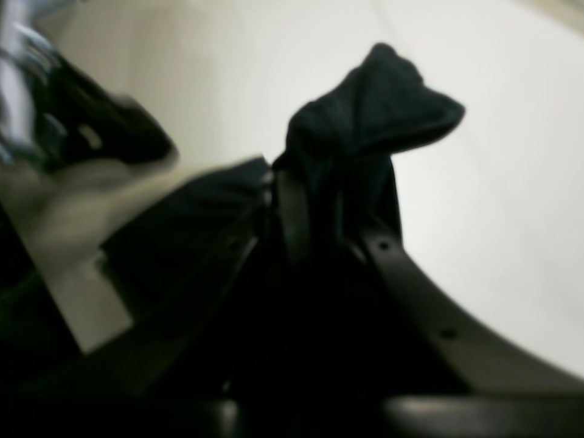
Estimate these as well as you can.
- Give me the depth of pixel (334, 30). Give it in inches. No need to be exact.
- 17 inches, roughly.
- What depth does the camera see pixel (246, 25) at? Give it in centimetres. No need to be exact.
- Estimated at 42 centimetres.
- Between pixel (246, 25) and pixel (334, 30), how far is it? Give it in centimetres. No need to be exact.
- approx 11 centimetres
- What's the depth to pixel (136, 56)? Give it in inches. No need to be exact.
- Maybe 15 inches.
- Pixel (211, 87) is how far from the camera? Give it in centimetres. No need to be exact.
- Roughly 37 centimetres from the viewpoint.
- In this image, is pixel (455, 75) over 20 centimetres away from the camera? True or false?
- True.
